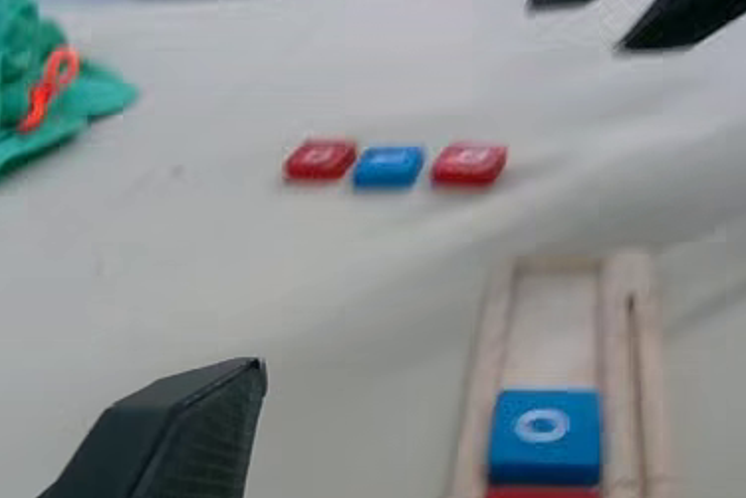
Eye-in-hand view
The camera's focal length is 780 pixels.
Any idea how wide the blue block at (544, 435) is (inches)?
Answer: 1.2 in
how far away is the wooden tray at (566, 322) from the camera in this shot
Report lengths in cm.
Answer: 25.9 cm
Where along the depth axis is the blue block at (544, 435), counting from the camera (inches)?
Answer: 8.3 in
